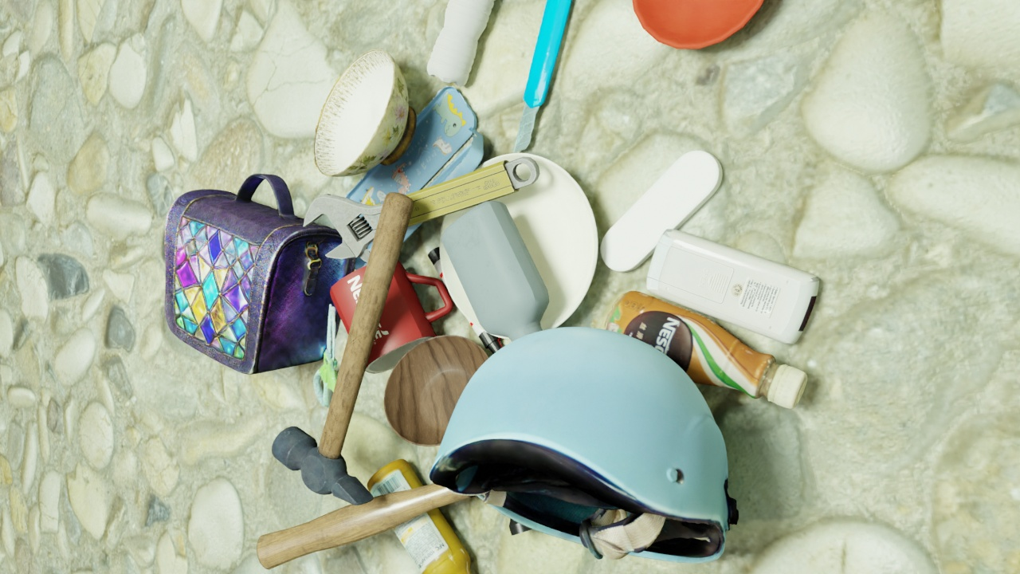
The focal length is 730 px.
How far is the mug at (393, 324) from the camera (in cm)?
79.7
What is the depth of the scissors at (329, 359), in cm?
85.3
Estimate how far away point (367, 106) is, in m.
0.76
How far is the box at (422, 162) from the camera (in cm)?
80.3
